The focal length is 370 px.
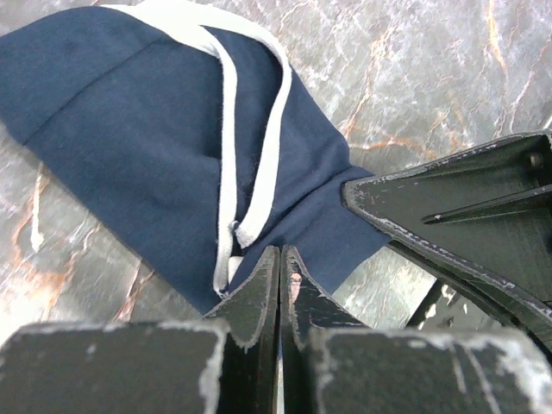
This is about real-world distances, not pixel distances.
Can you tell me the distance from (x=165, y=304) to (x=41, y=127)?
0.250 feet

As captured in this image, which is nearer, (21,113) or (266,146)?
(21,113)

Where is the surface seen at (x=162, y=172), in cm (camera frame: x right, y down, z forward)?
(-4.2, -1.3, 14.0)

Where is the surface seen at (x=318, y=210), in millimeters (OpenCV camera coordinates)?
(18, 1, 159)

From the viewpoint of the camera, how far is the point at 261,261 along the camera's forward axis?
0.126m

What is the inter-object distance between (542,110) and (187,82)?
0.265m

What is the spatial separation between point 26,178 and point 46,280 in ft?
0.116

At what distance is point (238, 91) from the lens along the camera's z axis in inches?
6.38

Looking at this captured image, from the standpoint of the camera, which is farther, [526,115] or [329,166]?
[526,115]

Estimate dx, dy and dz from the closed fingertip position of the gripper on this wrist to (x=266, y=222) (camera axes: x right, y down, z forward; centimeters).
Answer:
(-0.6, -1.3, 0.6)

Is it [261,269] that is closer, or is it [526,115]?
[261,269]

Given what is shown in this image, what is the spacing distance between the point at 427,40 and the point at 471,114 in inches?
2.17

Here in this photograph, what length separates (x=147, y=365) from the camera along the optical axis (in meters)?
0.032

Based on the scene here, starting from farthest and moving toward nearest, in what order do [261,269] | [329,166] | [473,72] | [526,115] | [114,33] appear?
[526,115], [473,72], [329,166], [114,33], [261,269]

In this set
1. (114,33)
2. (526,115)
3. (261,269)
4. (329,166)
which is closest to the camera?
(261,269)

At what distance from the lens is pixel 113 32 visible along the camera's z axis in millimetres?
138

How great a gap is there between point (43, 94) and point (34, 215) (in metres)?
0.041

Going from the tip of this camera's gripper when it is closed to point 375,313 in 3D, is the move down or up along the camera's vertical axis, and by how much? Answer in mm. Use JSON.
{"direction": "down", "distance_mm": 36}

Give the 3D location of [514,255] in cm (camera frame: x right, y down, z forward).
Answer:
(8.5, 1.7, 13.0)

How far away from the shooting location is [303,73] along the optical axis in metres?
0.181

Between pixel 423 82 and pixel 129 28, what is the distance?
162 millimetres

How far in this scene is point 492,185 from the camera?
0.468ft

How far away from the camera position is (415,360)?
3.1 centimetres

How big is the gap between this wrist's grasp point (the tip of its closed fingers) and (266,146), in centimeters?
4.6

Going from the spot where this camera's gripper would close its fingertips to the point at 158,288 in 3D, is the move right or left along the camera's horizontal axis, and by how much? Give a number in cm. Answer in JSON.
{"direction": "left", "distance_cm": 4.7}

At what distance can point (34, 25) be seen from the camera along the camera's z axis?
0.412ft

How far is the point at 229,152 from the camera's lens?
0.497 feet
